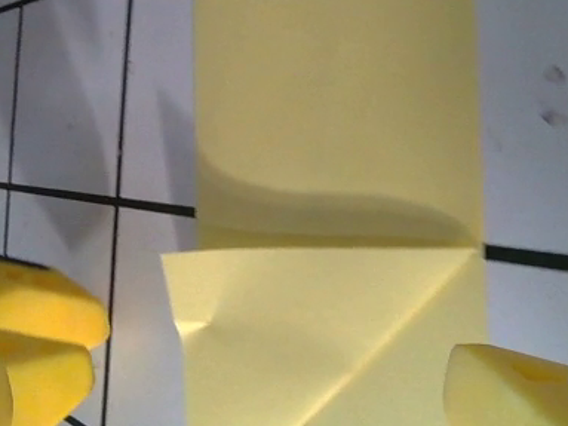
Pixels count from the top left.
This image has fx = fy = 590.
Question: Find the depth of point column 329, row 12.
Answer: Roughly 17.3 cm from the viewpoint.

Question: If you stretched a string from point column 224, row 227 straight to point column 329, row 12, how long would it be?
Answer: About 7.8 cm.

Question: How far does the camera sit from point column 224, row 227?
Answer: Roughly 20.1 cm from the viewpoint.

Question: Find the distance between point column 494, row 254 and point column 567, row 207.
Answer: Estimated: 1.9 cm.

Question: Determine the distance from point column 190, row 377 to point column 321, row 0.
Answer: The distance is about 13.6 cm.

